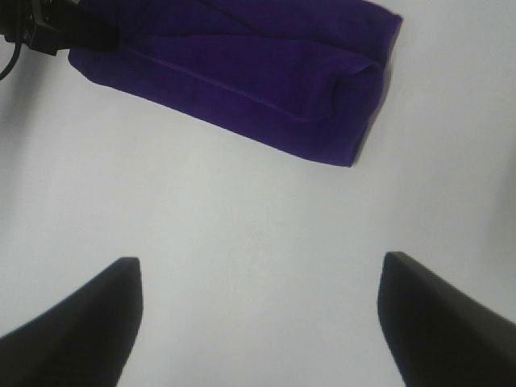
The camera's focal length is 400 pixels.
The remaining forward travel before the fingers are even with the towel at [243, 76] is 276 mm.
